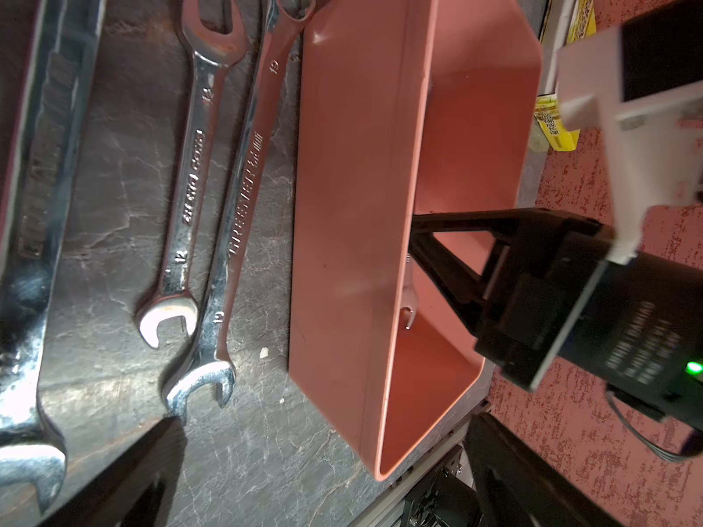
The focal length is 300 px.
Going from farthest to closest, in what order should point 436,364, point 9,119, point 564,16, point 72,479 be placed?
1. point 564,16
2. point 436,364
3. point 72,479
4. point 9,119

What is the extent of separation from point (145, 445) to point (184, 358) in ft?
0.261

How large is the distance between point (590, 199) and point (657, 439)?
0.440 meters

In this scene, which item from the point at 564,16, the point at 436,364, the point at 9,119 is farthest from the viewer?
the point at 564,16

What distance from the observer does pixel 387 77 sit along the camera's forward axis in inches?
4.95

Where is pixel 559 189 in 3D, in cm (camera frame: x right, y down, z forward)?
(45.9, -15.5, 70.1)

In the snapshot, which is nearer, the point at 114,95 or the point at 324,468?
the point at 114,95

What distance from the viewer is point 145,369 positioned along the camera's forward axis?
13.5 cm

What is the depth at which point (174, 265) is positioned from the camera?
0.131 m

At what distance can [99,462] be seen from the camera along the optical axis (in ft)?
0.419

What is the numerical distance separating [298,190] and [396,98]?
0.254 feet

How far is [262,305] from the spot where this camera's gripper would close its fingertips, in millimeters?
101

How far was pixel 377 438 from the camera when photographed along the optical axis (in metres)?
0.146

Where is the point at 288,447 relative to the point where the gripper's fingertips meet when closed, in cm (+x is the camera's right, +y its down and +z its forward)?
(-4.1, 8.3, 13.1)

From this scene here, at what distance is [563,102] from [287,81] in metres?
0.137

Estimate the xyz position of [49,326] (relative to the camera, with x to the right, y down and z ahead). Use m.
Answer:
(-0.118, 0.023, 0.105)

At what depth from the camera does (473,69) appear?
23.0cm

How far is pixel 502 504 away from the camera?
0.084 m

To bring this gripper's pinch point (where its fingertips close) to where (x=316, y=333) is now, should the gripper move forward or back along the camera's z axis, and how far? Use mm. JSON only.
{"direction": "forward", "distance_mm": 81}

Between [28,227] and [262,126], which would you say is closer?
[28,227]

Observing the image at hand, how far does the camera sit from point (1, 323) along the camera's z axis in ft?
0.305

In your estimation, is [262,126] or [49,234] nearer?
[49,234]

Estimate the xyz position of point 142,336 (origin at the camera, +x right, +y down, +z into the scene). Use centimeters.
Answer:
(-9.6, 3.1, 12.8)

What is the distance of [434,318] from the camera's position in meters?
0.281

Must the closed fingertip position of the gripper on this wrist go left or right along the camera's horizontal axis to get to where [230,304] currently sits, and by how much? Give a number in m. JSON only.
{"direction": "left", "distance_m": 0.057}

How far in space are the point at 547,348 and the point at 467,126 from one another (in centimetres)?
18.1

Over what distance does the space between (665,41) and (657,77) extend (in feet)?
0.042
